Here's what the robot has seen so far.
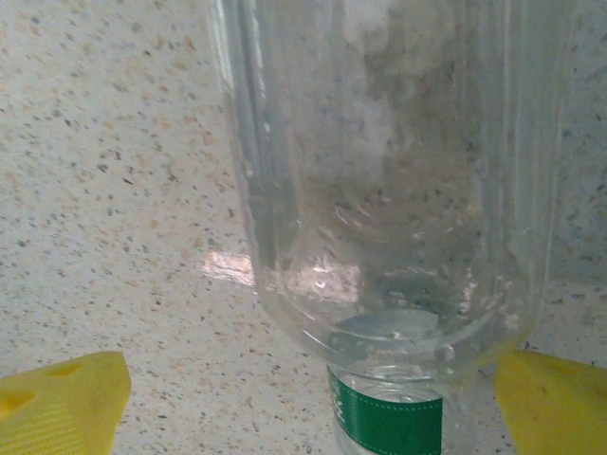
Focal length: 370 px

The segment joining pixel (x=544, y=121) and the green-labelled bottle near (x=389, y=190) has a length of 4 centimeters.
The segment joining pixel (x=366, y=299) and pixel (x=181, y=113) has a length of 9 centimeters.
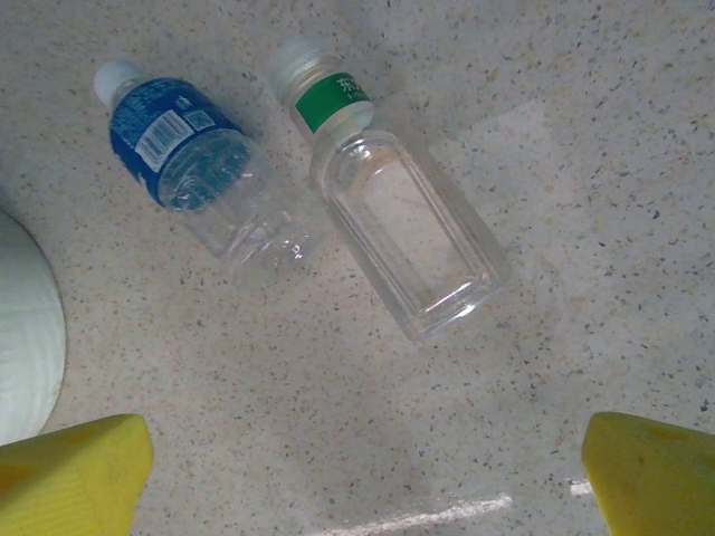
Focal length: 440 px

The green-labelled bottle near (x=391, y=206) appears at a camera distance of 20 centimeters.
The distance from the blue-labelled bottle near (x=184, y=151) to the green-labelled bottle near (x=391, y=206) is 11 centimeters.
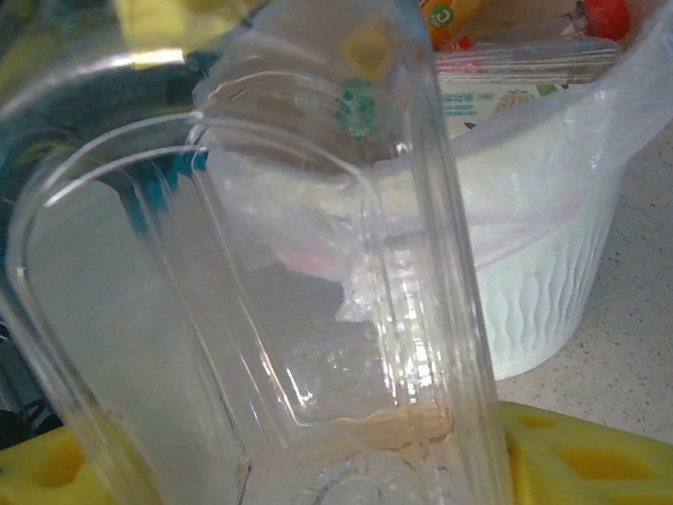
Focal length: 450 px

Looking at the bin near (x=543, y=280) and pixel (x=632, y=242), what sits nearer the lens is the bin near (x=543, y=280).
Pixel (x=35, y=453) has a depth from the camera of 7 centimeters.
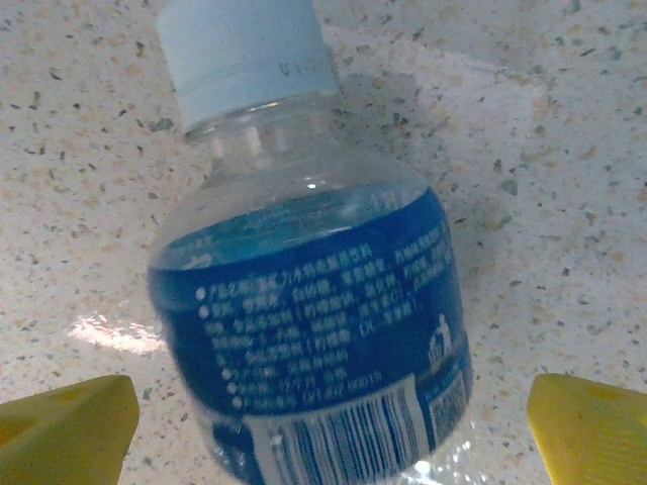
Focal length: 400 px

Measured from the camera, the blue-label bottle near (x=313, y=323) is 6 centimeters away.
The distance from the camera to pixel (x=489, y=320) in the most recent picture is 12 centimeters.
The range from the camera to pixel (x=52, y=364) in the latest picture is 14 centimeters.
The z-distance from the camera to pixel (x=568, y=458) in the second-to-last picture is 6 centimeters.
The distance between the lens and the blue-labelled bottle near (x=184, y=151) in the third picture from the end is 22 centimeters.
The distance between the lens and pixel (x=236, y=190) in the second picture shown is 22 centimeters.
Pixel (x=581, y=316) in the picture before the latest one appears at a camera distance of 40 centimeters.
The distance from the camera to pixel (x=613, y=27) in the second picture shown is 22 centimeters.
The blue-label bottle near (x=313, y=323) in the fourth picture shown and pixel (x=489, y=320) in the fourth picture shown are 8 centimeters apart.
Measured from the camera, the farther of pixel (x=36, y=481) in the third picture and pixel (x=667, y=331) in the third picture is pixel (x=667, y=331) in the third picture.
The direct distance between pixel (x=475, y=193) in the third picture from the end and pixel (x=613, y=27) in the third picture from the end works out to 11 centimeters.
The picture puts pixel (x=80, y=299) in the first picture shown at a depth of 18 centimeters.
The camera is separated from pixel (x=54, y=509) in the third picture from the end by 7 centimeters.
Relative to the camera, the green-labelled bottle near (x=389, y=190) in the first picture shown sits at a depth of 12 centimeters.
